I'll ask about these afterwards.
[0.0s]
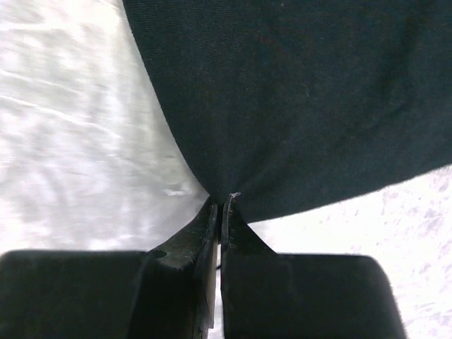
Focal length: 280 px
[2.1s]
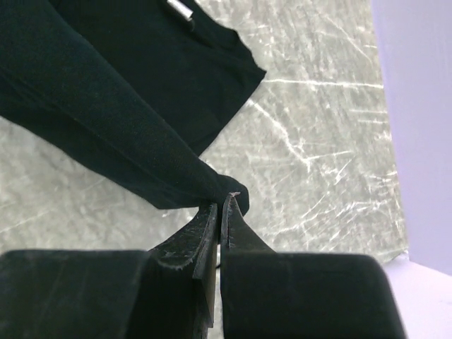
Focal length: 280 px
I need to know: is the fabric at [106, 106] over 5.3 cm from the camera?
Yes
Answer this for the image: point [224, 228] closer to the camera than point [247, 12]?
Yes
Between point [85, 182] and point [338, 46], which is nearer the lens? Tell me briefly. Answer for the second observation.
Looks like point [85, 182].
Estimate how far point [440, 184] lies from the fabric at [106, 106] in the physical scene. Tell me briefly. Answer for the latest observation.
Roughly 53.4 cm.
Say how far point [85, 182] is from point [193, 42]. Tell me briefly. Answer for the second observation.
My estimate is 21.2 cm.
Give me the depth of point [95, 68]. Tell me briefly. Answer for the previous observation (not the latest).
About 11.0 cm from the camera.
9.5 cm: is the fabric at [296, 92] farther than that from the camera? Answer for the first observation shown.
Yes
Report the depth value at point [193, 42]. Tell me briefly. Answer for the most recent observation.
Maybe 34.2 cm.
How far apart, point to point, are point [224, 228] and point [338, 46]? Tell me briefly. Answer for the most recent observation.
About 43.9 cm apart.
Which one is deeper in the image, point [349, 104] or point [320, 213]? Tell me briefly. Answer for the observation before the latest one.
Point [320, 213] is more distant.
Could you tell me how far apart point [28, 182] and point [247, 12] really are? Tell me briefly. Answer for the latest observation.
I get 33.7 cm.
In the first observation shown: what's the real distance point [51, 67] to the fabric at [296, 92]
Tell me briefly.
Estimated: 10.4 cm.
